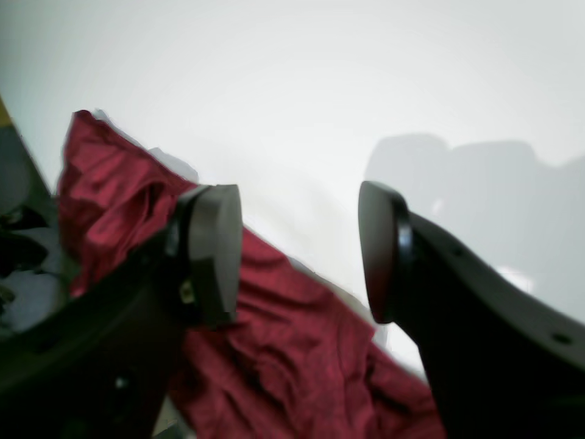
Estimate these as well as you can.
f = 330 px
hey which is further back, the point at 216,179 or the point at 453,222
The point at 216,179.
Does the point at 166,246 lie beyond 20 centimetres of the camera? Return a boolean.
False
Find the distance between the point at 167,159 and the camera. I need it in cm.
It's 33.4 centimetres away.
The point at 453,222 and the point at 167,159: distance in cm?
Looks like 26.6 centimetres.
